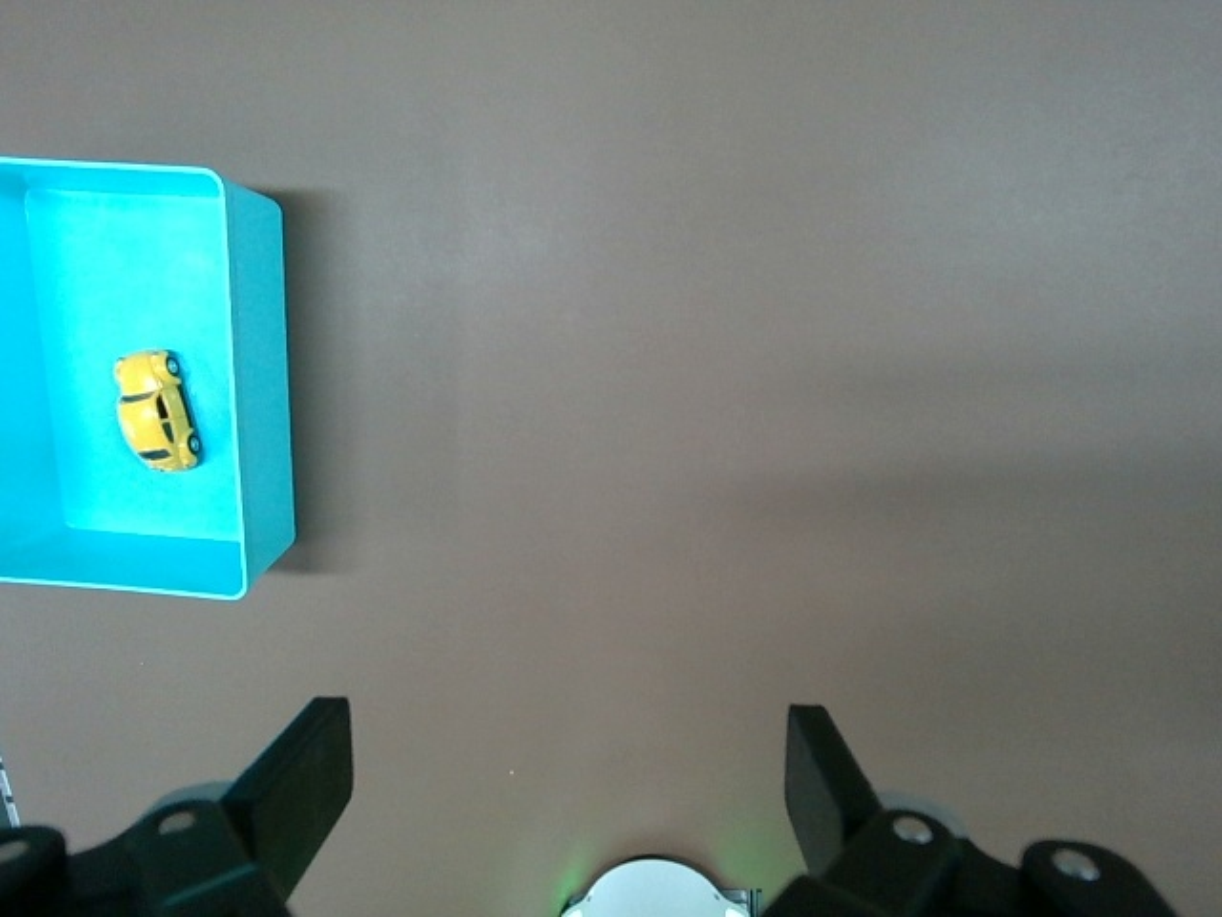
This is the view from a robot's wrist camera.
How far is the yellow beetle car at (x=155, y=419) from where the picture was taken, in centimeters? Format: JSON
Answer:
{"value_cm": 61.6}
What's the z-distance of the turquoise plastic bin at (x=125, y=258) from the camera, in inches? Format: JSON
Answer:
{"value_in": 24.5}
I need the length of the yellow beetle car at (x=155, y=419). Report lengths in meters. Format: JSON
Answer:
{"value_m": 0.102}
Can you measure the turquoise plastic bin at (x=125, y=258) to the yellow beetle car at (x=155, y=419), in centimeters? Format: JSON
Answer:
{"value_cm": 14.0}
